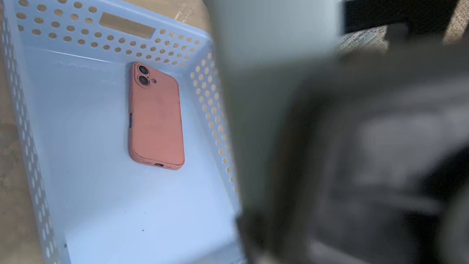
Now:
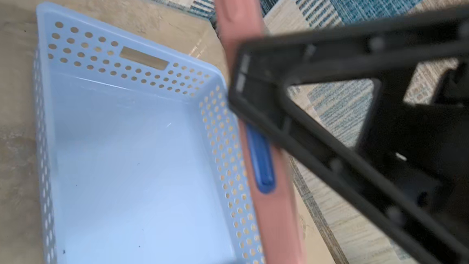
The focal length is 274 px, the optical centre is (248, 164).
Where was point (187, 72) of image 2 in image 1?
[176, 40]
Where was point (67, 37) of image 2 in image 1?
[36, 3]
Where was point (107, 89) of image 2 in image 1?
[89, 63]
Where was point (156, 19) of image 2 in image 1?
out of view
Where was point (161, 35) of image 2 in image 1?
[141, 0]
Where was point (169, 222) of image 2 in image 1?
[171, 202]
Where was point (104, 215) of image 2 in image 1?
[102, 201]
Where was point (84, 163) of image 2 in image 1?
[74, 146]
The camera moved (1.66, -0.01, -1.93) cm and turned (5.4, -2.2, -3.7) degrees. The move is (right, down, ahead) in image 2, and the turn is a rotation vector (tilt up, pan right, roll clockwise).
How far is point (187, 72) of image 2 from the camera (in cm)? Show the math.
Same point in image 1: (176, 40)
Lens distortion: small, but non-square pixels can throw off triangulation
Depth: about 40.8 cm
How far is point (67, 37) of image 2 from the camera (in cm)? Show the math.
Same point in image 1: (36, 3)
Lens distortion: small, but non-square pixels can throw off triangulation
Depth: about 29.8 cm
